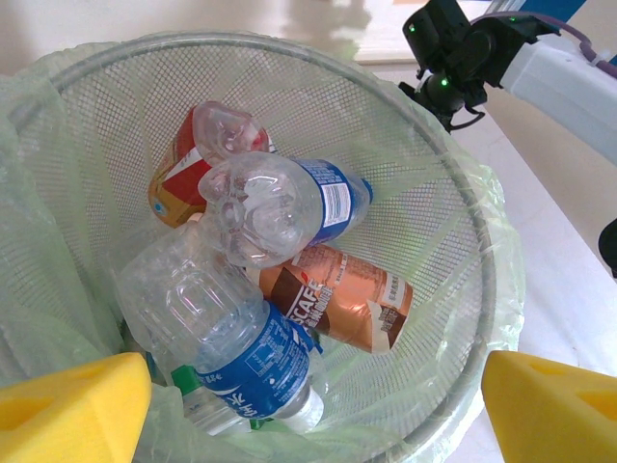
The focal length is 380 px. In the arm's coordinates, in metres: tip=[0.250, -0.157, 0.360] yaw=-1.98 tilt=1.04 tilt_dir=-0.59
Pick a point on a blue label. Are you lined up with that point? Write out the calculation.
Blue label: pixel (334, 200)
Where the gripper would land, going straight down: (231, 432)
Gap right in the image ~ 0.036 m
Gap up in the image ~ 0.115 m
Image right, in the arm's axes = (cos(yaw), sin(yaw)) = (cos(-1.98), sin(-1.98)) = (-0.398, -0.917)
Image up, in the arm's axes = (-sin(yaw), cos(yaw)) = (0.917, -0.398)
Move = gap right * image right + gap up * image up = 0.036 * (-0.398, -0.917) + 0.115 * (0.917, -0.398) = (0.091, -0.079) m
Target = tip + move = (0.250, -0.157) + (0.091, -0.079) = (0.341, -0.236) m
Distance to move = sqrt(0.091**2 + (-0.079)**2) = 0.121 m
Lined up (within 0.02 m)? 0.121 >= 0.02, so no
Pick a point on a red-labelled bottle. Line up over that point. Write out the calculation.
Red-labelled bottle: pixel (178, 177)
Where the gripper would land, going straight down: (231, 432)
Gap right in the image ~ -0.058 m
Gap up in the image ~ 0.143 m
Image right, in the arm's axes = (cos(yaw), sin(yaw)) = (cos(-1.98), sin(-1.98)) = (-0.398, -0.917)
Image up, in the arm's axes = (-sin(yaw), cos(yaw)) = (0.917, -0.398)
Move = gap right * image right + gap up * image up = -0.058 * (-0.398, -0.917) + 0.143 * (0.917, -0.398) = (0.154, -0.004) m
Target = tip + move = (0.250, -0.157) + (0.154, -0.004) = (0.404, -0.161) m
Distance to move = sqrt(0.154**2 + (-0.004)**2) = 0.154 m
Lined up before the move (within 0.02 m)? 0.154 >= 0.02, so no
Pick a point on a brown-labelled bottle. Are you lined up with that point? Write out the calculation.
Brown-labelled bottle: pixel (352, 304)
Where the gripper would land, going straight down: (231, 432)
Gap right in the image ~ 0.063 m
Gap up in the image ~ 0.070 m
Image right, in the arm's axes = (cos(yaw), sin(yaw)) = (cos(-1.98), sin(-1.98)) = (-0.398, -0.917)
Image up, in the arm's axes = (-sin(yaw), cos(yaw)) = (0.917, -0.398)
Move = gap right * image right + gap up * image up = 0.063 * (-0.398, -0.917) + 0.070 * (0.917, -0.398) = (0.039, -0.086) m
Target = tip + move = (0.250, -0.157) + (0.039, -0.086) = (0.289, -0.243) m
Distance to move = sqrt(0.039**2 + (-0.086)**2) = 0.094 m
Lined up (within 0.02 m)? 0.094 >= 0.02, so no
